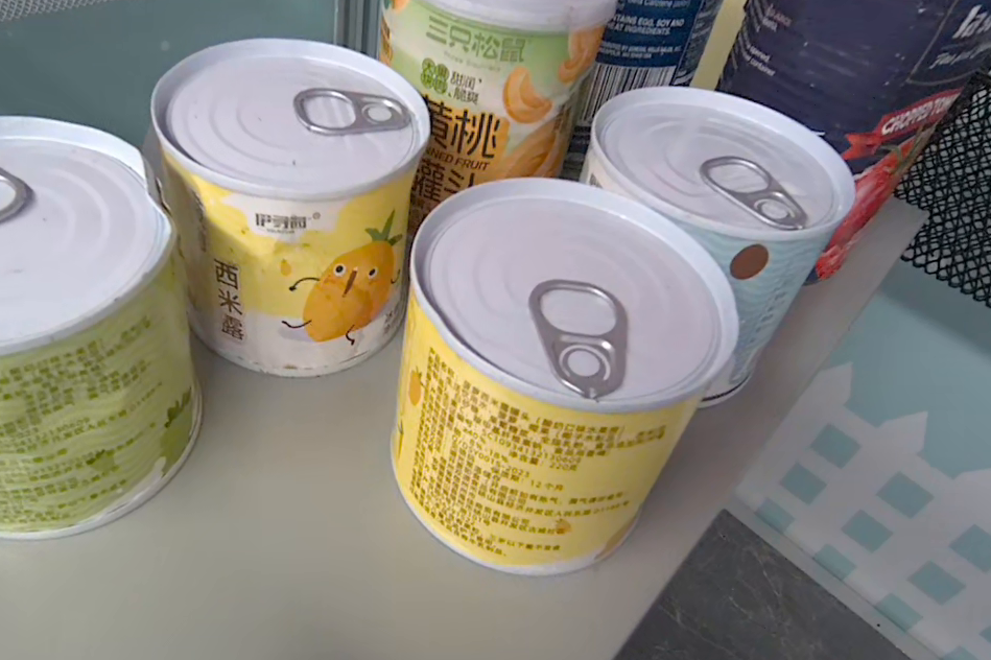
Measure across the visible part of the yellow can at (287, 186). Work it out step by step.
Physical size ~ 9.4 cm
Edges: (280, 373), (293, 41)
Size in the image = sqrt((293 - 280)**2 + (373 - 41)**2) = 332 px
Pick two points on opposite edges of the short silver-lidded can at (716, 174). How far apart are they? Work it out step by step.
Physical size ~ 7.8 cm
Edges: (668, 87), (789, 307)
Size in the image = sqrt((789 - 668)**2 + (307 - 87)**2) = 251 px
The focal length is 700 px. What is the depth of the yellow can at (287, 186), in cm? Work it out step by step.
Depth = focal length * physical size / size in the image = 700 * 9.4 / 332 = 19.8 cm
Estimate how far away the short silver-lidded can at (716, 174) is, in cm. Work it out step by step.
Depth = focal length * physical size / size in the image = 700 * 7.8 / 251 = 21.8 cm
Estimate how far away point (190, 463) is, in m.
0.192
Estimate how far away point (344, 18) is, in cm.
73.1
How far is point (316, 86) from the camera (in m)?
0.204
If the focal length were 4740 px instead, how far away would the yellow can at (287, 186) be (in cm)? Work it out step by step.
Depth = focal length * physical size / size in the image = 4740 * 9.4 / 332 = 134.2 cm
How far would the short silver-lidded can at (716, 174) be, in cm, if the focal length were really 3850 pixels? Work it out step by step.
Depth = focal length * physical size / size in the image = 3850 * 7.8 / 251 = 119.6 cm
